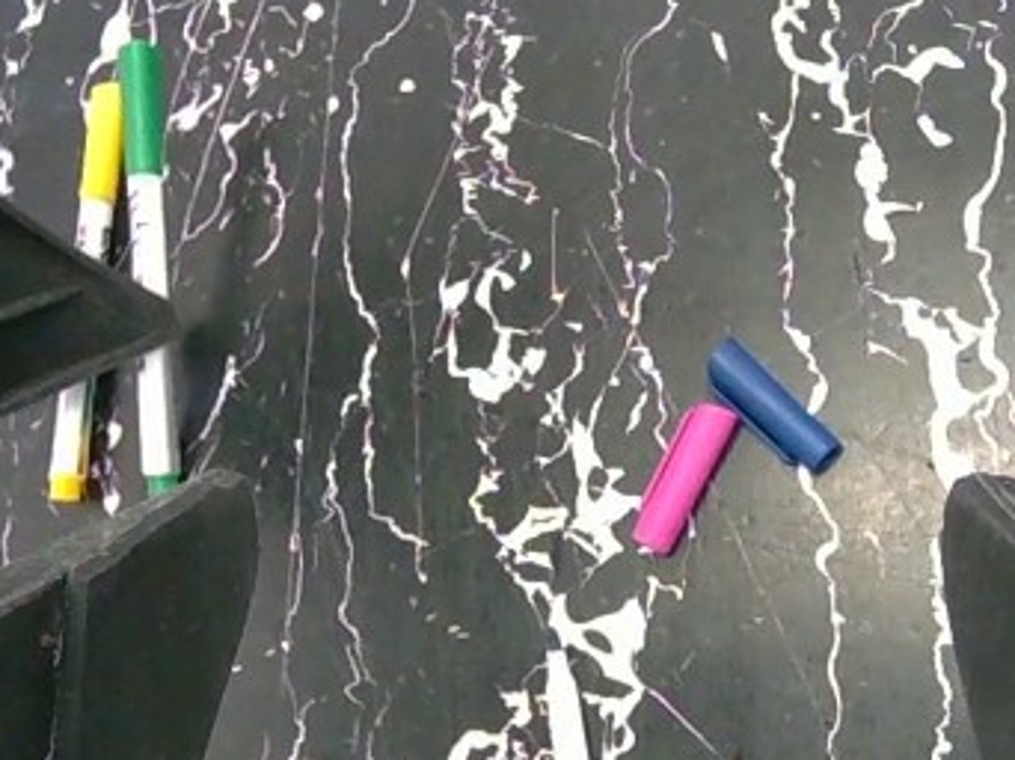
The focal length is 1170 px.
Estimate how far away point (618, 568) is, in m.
0.318
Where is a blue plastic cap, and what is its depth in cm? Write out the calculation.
Pixel: (761, 399)
Edge pixels: (713, 352), (826, 465)
Apparent span = √((826 − 713)² + (465 − 352)²) = 160 px
Real span ≈ 4.2 cm
Depth = focal length × real span / apparent span = 1170 × 4.2 / 160 = 30.7 cm
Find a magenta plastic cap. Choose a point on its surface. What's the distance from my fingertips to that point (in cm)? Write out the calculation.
Where the fingertips would meet: pixel (597, 496), depth ≈ 14.9 cm
Magenta plastic cap: pixel (707, 426), depth ≈ 30.9 cm
Ahead = object depth − fingertip depth = 30.9 − 14.9 = 16.0 cm
Right of the fingertips ≈ 2.0 cm
Down from the fingertips ≈ 0.0 cm
Total distance = √(ahead² + right² + down²) = √(16.0² + 2.0² + 0.0²) = 16.1 cm
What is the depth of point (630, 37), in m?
0.353
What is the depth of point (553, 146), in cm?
35.2
